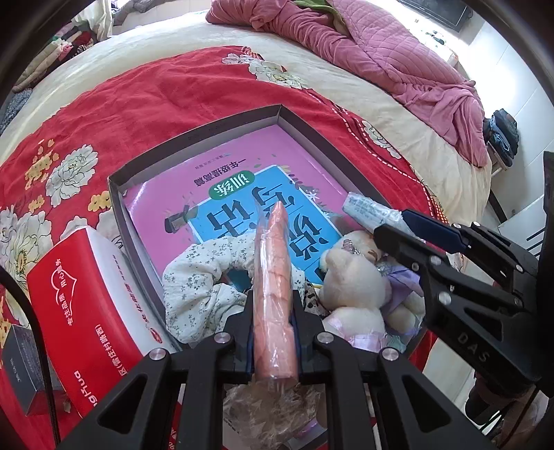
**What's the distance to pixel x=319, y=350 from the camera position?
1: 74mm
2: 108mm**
1

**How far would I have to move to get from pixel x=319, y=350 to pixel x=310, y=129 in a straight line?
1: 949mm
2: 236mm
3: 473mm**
2

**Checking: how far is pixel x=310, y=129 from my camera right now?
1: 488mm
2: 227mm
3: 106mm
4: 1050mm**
2

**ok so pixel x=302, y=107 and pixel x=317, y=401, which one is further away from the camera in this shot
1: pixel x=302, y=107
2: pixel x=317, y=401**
1

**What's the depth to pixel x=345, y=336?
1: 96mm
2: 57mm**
1

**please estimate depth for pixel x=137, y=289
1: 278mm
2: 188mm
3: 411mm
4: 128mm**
4

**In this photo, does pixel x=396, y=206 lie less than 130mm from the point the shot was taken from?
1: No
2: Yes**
1

